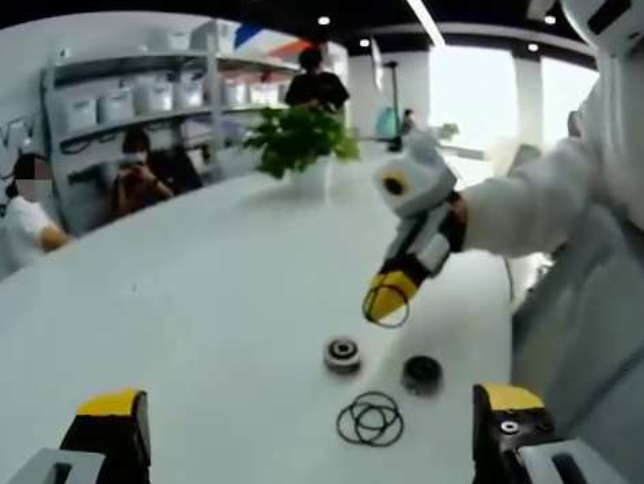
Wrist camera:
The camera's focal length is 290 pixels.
Locate a leafy plant and estimate the distance from the camera (feet).
[298, 137], 3 ft

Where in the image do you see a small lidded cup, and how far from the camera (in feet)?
This image doesn't seem to have a small lidded cup in it.

